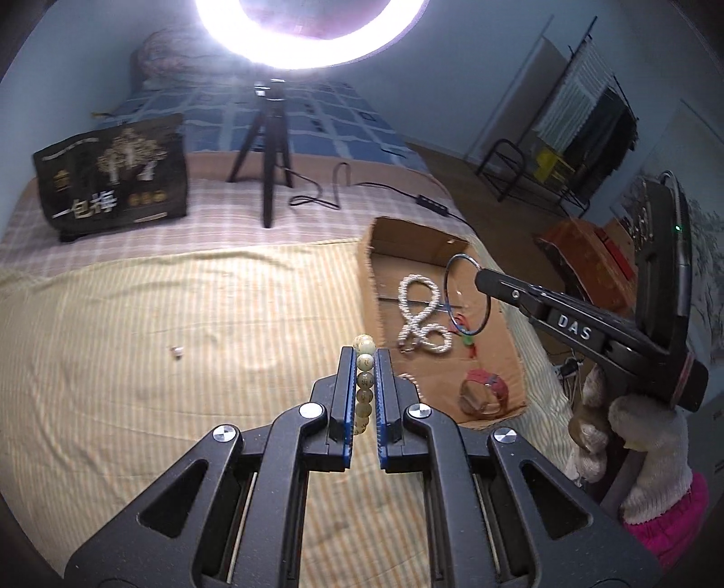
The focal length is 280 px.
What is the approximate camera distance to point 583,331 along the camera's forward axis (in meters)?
0.097

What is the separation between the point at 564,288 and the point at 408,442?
173.6 cm

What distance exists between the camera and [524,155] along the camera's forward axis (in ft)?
4.854

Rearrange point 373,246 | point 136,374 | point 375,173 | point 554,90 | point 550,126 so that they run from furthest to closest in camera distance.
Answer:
1. point 550,126
2. point 554,90
3. point 375,173
4. point 373,246
5. point 136,374

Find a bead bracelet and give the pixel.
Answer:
(364, 380)

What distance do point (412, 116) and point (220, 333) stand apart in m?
1.869

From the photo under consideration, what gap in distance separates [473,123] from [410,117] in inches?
20.85

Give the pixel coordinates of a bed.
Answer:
(135, 407)

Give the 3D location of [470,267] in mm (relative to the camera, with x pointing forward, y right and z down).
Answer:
(392, 159, -27)

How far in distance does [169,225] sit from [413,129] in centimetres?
182.7

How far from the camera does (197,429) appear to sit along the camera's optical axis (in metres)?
0.191

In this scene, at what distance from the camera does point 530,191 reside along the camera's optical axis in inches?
87.82

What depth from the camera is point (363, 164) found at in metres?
0.576

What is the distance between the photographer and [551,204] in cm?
240.4

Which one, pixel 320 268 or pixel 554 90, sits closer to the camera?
pixel 320 268

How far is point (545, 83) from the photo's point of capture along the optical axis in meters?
1.421

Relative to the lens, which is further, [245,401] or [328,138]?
[328,138]

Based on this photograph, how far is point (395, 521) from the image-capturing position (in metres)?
0.194

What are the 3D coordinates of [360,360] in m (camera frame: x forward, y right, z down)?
(0.119, -0.001, 0.033)
